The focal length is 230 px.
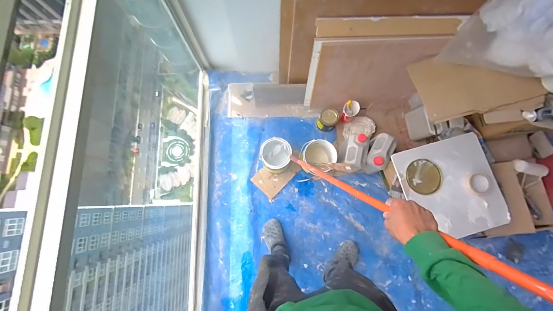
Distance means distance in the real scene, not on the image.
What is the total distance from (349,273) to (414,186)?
21.33 inches

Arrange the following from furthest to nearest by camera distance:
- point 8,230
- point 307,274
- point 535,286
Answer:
point 307,274 > point 8,230 > point 535,286

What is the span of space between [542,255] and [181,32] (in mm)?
2337

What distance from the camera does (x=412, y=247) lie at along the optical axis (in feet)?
1.40

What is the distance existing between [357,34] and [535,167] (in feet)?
3.62

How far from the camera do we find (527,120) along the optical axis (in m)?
0.95

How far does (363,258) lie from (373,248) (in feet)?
0.28

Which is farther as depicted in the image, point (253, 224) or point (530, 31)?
point (253, 224)

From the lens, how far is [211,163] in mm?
1414

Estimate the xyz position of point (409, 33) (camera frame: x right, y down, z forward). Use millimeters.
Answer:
(581, -532, 1023)

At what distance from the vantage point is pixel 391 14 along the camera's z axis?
0.94 m

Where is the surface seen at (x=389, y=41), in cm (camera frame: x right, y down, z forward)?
(48.6, -48.9, 100.5)

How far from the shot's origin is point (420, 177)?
103.8 cm

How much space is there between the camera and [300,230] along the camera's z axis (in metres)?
1.34

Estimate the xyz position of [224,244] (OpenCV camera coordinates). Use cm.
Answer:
(-29.7, 50.6, 133.7)

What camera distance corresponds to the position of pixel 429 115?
3.352ft

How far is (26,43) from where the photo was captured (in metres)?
0.51

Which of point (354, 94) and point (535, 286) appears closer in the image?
point (535, 286)

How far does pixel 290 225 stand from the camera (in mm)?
1352

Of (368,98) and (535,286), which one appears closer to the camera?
(535,286)

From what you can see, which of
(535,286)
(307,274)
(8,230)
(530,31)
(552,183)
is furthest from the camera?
(552,183)

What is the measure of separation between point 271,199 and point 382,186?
25.87 inches

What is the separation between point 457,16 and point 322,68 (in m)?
0.57
